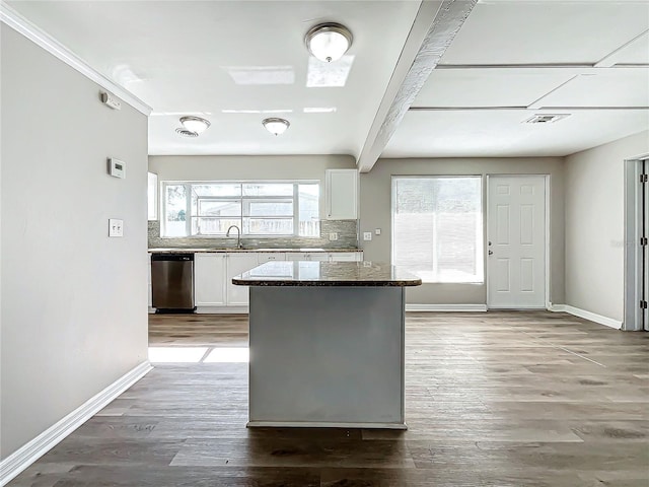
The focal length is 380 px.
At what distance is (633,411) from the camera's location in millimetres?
2369

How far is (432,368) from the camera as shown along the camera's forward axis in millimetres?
3131

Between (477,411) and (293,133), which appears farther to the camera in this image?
(293,133)

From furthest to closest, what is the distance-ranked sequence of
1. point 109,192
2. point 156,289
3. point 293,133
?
point 156,289
point 293,133
point 109,192

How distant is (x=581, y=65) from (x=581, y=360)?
241cm

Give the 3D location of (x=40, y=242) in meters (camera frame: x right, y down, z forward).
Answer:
(-1.48, 0.00, 1.98)

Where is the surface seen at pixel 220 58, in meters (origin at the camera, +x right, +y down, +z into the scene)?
(-0.72, -1.28, 2.62)

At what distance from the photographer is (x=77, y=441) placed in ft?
6.70

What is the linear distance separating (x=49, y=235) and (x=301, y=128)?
9.48ft

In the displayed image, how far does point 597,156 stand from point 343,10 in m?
4.43

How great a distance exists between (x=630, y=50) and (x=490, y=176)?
10.7 feet

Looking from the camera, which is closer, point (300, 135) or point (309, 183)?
point (300, 135)

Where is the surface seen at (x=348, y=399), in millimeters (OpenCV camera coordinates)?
(137, 895, 2180)

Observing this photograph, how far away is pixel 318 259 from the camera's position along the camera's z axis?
5.28 meters

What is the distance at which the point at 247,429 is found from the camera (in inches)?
84.7

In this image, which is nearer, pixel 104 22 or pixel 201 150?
pixel 104 22

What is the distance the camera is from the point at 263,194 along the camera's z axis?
595 centimetres

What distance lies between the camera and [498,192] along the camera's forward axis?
564 cm

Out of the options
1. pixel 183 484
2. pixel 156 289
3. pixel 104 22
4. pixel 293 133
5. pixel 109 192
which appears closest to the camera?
pixel 183 484

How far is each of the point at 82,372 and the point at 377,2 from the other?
2737mm

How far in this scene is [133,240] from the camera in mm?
2949

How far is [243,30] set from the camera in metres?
2.29

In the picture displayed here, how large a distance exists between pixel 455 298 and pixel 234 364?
11.8 ft
